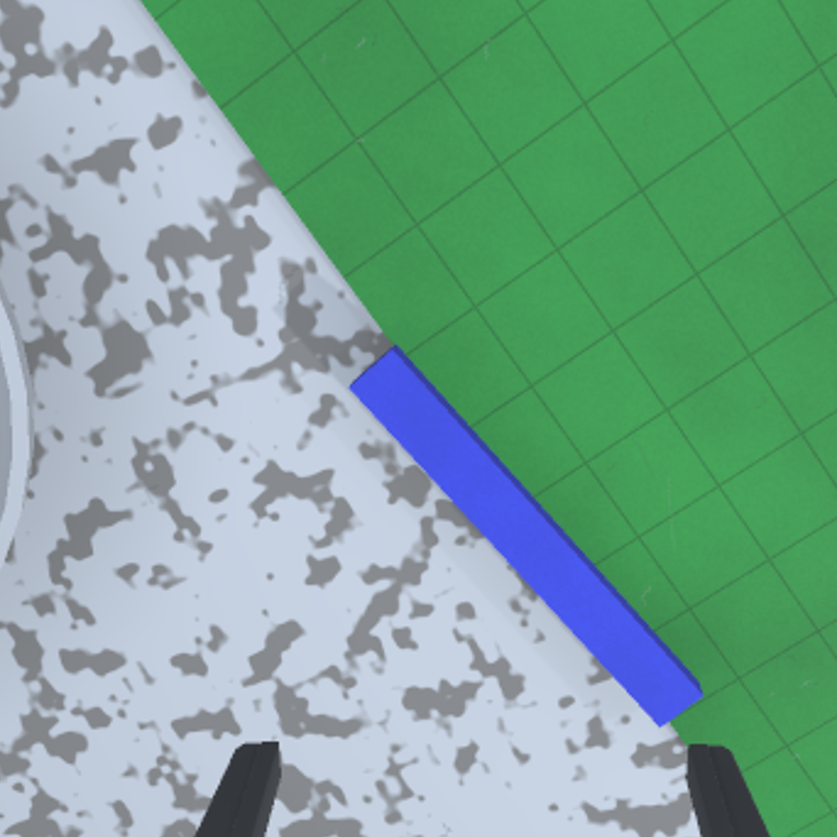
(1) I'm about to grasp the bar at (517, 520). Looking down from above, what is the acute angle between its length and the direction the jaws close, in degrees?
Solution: 49 degrees
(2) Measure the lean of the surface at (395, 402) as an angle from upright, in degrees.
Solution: 90 degrees
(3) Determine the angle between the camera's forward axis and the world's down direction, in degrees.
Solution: 15 degrees
